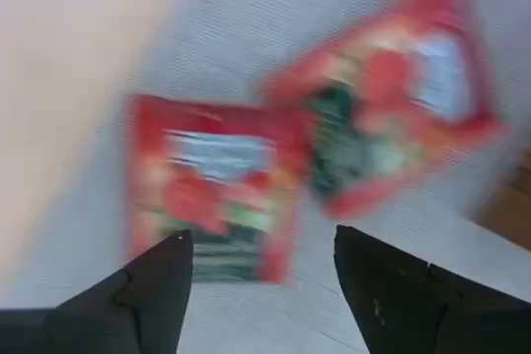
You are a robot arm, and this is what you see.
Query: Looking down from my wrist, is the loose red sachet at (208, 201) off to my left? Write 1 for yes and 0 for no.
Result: 1
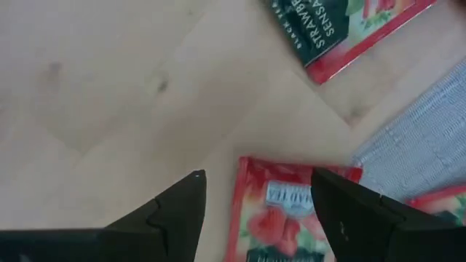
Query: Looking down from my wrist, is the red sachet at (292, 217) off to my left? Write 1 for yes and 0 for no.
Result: 0
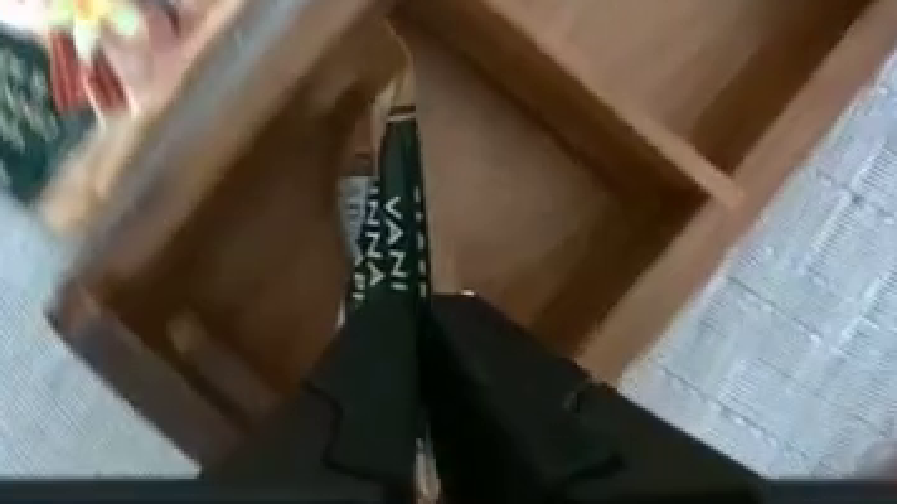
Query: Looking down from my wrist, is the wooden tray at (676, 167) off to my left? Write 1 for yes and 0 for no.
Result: 0
